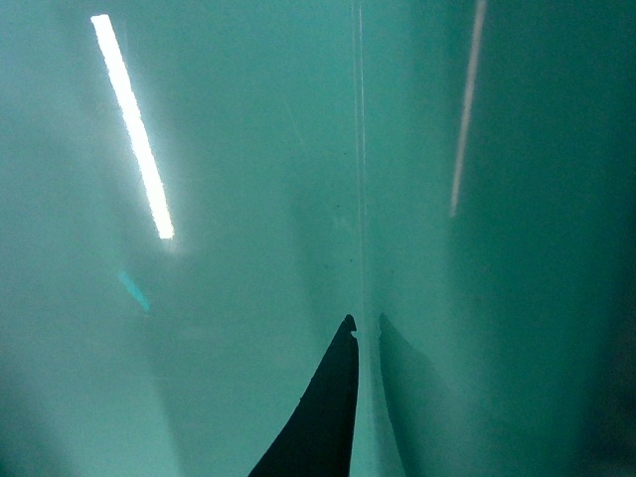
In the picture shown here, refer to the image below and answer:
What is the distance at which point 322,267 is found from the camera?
11.1cm

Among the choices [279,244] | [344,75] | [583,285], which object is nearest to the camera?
[583,285]

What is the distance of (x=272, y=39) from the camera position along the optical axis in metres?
0.093

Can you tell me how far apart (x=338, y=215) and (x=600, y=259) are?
58 mm

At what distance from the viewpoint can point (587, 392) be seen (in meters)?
0.086

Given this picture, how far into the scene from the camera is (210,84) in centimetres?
9.8

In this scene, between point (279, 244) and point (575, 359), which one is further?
point (279, 244)

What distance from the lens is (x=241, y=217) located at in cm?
11.1

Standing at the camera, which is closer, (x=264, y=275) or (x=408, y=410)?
(x=408, y=410)

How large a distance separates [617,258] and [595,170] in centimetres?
1.7

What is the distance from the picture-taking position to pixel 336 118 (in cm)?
9.7

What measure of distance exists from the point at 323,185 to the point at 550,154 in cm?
5.3

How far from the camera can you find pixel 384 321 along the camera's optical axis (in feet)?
0.331

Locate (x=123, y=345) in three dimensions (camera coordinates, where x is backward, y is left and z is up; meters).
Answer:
(-0.143, 0.072, -0.036)

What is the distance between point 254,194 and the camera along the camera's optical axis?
0.353 feet

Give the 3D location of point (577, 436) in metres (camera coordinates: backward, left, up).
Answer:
(-0.088, -0.056, -0.042)

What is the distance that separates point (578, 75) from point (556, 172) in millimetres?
15

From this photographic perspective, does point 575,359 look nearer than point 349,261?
Yes

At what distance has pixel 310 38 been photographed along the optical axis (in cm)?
9.1

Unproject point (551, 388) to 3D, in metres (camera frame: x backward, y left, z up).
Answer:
(-0.081, -0.047, -0.029)

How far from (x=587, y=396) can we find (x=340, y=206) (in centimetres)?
7.1

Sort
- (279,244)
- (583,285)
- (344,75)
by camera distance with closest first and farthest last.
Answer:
1. (583,285)
2. (344,75)
3. (279,244)

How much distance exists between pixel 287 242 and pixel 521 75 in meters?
0.068
